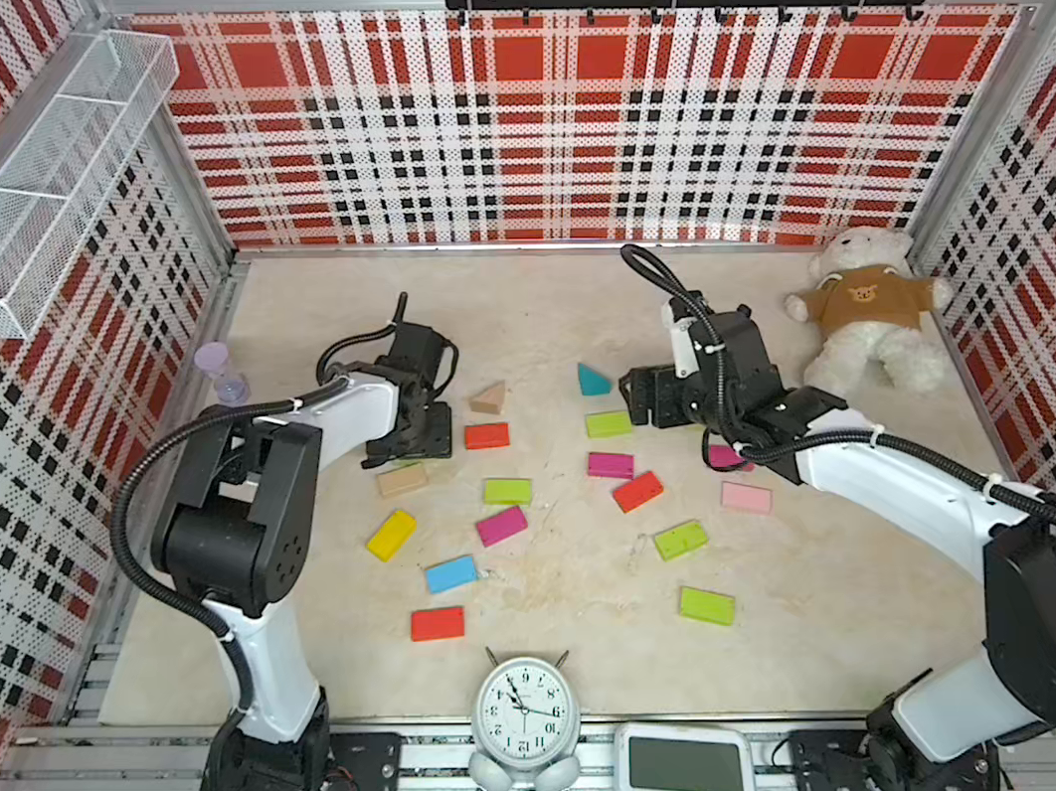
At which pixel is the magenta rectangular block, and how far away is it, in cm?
(494, 530), 91.9 cm
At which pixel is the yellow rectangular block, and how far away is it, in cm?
(399, 528), 91.6 cm
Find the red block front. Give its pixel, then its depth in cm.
(436, 624), 84.8 cm
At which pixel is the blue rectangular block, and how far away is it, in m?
(458, 571), 0.884 m
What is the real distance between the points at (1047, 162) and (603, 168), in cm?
60.5
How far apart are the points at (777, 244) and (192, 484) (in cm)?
103.3
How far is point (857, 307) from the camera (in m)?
1.067
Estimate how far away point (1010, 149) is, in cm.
102.8
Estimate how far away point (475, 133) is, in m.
1.119
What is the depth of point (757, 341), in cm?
68.4
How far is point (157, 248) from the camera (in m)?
1.086
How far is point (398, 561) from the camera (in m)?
0.896
